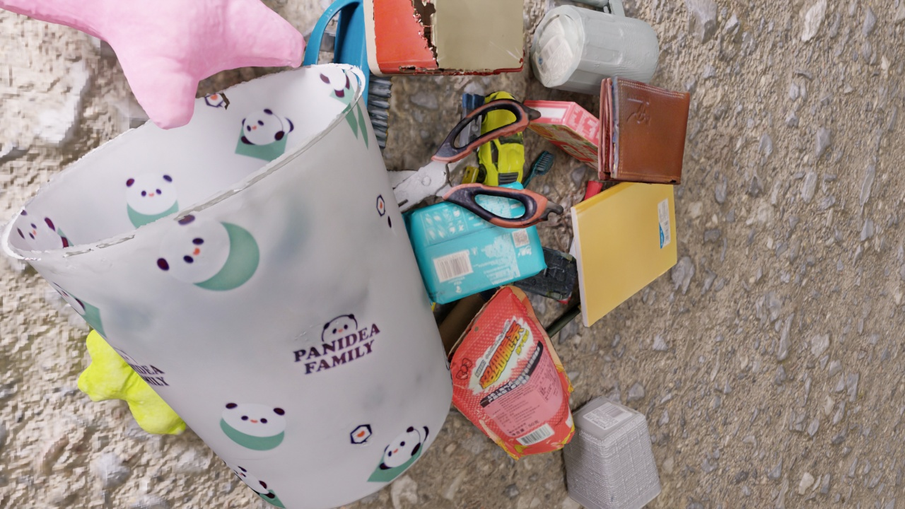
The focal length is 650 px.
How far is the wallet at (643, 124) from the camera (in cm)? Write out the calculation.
Opposite edges: (643, 82), (643, 183)
Real size: about 10.1 cm
Size in pixels = 183 - 82 = 101 px
Distance = focal length * real size / size in pixels = 650 * 10.1 / 101 = 65.0 cm
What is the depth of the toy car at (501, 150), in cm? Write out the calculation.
Opposite edges: (496, 91), (501, 185)
Real size: about 9.5 cm
Size in pixels = sqrt((501 - 496)^2 + (185 - 91)^2) = 94 px
Distance = focal length * real size / size in pixels = 650 * 9.5 / 94 = 65.7 cm
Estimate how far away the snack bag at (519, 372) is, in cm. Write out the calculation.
Opposite edges: (512, 285), (513, 458)
Real size: about 18.0 cm
Size in pixels = sqrt((513 - 512)^2 + (458 - 285)^2) = 173 px
Distance = focal length * real size / size in pixels = 650 * 18.0 / 173 = 67.6 cm
